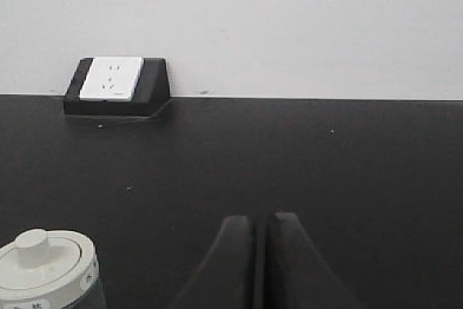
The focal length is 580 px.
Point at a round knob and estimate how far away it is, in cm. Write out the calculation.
Location: (32, 243)
Endpoints: (28, 230), (37, 265)
Size in the image = sqrt((37 - 28)^2 + (265 - 230)^2) = 36 px
Physical size ≈ 2.6 cm
Distance from the camera = focal length * physical size / size in the image = 580 * 2.6 / 36 = 41.9 cm
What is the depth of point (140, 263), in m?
0.547
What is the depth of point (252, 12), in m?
0.897
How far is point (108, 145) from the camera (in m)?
0.797
